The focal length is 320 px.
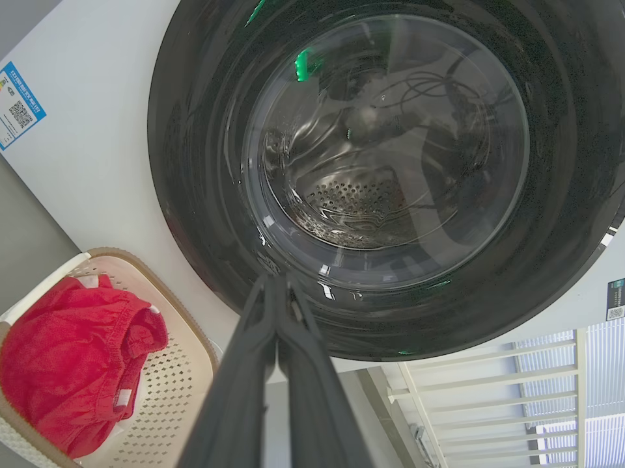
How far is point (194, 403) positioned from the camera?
0.428 meters

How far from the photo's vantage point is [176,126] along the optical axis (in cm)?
29.5

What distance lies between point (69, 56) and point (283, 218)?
0.282 m

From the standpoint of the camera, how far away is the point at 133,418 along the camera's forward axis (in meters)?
0.421

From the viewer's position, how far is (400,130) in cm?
33.8

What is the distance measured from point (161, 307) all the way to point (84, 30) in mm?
331

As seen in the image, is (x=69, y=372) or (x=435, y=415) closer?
(x=69, y=372)

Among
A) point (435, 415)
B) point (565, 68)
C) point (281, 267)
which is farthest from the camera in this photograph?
point (435, 415)

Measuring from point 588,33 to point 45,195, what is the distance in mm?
586

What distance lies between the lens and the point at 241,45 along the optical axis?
10.23 inches

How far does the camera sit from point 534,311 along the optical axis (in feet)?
1.167

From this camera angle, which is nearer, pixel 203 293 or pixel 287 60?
pixel 287 60

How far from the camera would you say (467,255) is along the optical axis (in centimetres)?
36.7

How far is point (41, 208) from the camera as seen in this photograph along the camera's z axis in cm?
40.0

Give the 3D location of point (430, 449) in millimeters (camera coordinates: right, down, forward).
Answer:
(564, 1036, 1573)

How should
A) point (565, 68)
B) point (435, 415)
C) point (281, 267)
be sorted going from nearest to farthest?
point (565, 68) → point (281, 267) → point (435, 415)

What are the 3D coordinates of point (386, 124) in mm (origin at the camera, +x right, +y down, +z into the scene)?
(76, -114, 336)

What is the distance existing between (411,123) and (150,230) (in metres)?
0.333

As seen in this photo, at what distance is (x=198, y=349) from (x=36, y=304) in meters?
0.218

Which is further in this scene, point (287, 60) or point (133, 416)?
point (133, 416)

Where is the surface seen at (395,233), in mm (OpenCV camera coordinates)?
(98, 0, 390)

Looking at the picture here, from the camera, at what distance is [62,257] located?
408 mm

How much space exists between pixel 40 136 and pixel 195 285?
263 mm
